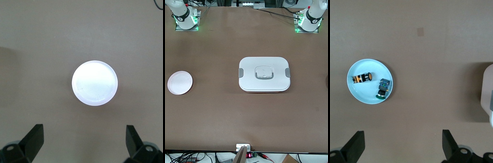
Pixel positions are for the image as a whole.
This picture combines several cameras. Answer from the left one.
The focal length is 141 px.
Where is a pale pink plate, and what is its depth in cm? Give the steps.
Position in the image: (94, 83)
Opposite edges: (71, 83), (118, 83)
Apparent size = 118 - 71 = 47 px
True size: about 18.7 cm
Distance = focal length * true size / apparent size = 141 * 18.7 / 47 = 56.1 cm
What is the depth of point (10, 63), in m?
0.59
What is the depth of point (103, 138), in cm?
61.3
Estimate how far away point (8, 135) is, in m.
0.62
